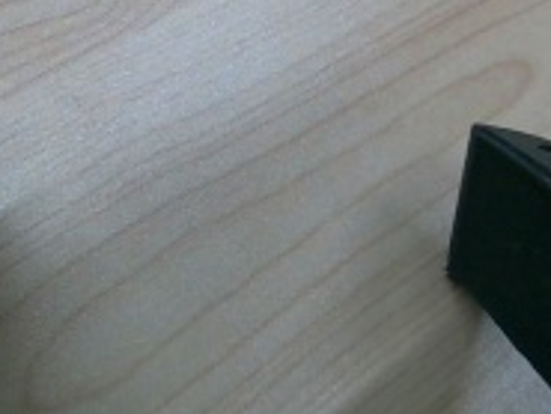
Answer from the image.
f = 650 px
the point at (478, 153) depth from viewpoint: 9.0 centimetres
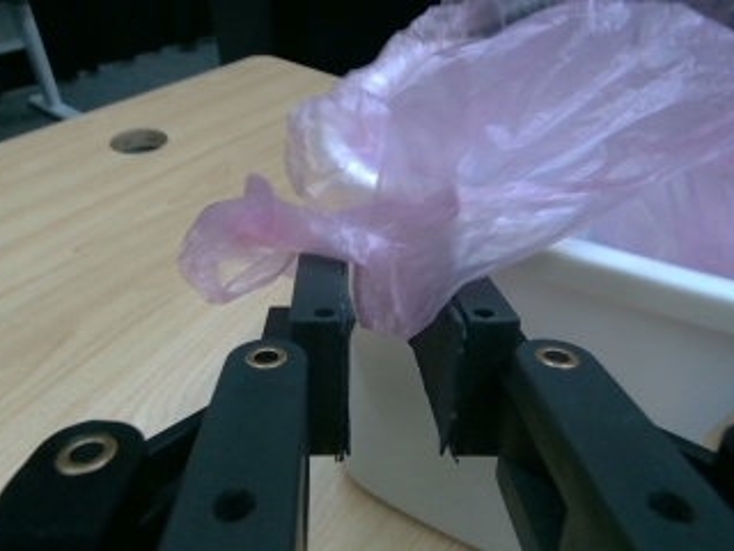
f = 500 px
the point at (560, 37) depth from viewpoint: 14.2 centimetres
